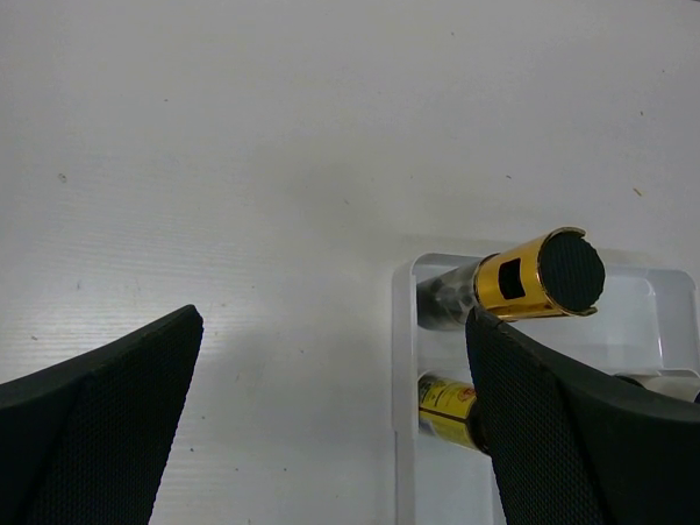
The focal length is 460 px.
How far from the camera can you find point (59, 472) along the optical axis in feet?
0.253

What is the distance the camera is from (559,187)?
434 mm

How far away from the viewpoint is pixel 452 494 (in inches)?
13.84

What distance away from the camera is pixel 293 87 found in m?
0.387

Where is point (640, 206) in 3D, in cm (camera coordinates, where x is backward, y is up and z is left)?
(-45.3, 5.6, -29.0)

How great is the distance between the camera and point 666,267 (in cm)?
41.2

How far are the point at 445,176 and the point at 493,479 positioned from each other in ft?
0.835

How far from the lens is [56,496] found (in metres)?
0.076

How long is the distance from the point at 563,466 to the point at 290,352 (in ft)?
0.923

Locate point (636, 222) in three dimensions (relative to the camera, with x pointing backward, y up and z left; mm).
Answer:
(-448, 39, -283)

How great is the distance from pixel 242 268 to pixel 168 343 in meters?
0.231

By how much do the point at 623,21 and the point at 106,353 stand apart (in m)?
0.604

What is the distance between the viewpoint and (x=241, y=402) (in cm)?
33.1

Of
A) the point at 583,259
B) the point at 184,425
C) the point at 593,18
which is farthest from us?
the point at 593,18

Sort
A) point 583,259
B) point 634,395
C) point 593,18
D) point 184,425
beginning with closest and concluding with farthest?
point 634,395, point 583,259, point 184,425, point 593,18

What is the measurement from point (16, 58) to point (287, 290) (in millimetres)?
267

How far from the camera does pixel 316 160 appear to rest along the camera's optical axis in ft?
1.247

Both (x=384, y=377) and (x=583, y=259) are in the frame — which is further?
(x=384, y=377)

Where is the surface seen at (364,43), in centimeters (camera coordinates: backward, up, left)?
(-41.3, 19.9, -1.3)

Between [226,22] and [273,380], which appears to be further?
[226,22]

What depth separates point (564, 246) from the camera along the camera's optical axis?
8.60 inches

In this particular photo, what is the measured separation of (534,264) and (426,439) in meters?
0.198

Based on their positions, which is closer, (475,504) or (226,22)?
(475,504)
